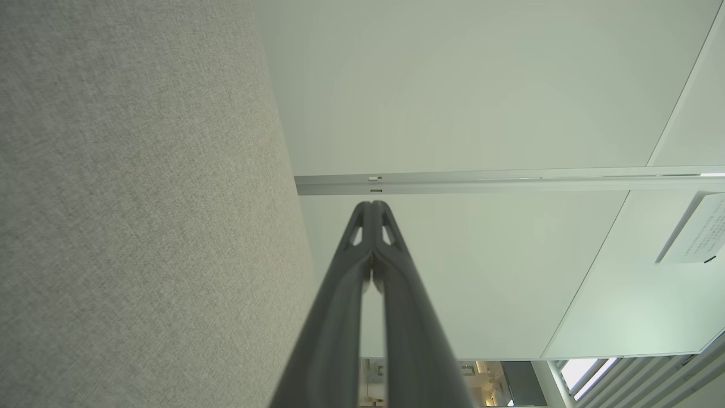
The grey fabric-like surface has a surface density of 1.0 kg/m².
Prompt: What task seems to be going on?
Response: No clear task; the gripper is empty

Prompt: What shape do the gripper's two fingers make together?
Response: A tapering wedge

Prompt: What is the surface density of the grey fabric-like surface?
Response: 1.0 kg/m²

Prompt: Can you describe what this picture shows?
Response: A closed dark grey gripper points toward a grey fabric-like surface and pale panels in a room that appears turned sideways.

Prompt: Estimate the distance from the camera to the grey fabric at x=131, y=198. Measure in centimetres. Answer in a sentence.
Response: Measured from the camera, the grey fabric at x=131, y=198 is 15.6 centimeters away.

